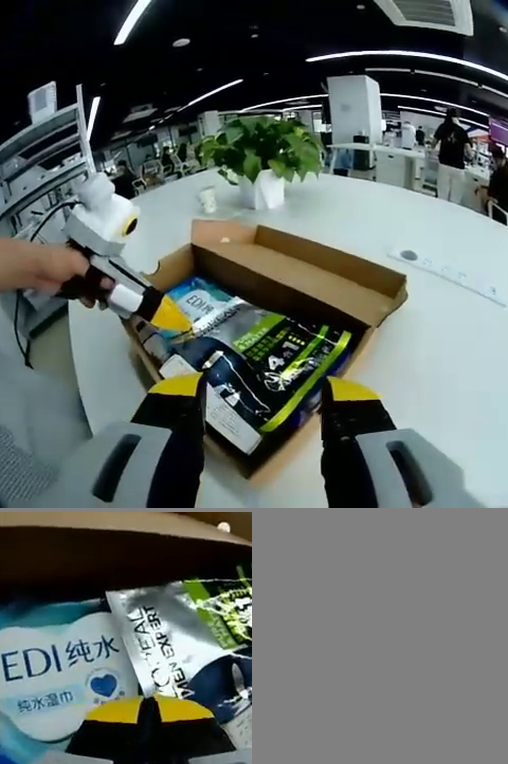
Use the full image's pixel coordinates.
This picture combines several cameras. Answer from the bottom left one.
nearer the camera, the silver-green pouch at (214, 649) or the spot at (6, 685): The spot at (6, 685).
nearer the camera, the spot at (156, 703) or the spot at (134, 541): The spot at (156, 703).
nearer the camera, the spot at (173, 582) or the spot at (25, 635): The spot at (25, 635).
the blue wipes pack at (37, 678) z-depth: 13 cm.
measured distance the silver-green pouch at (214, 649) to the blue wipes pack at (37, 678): 11 cm.
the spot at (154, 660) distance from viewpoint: 14 cm.
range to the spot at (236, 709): 13 cm.
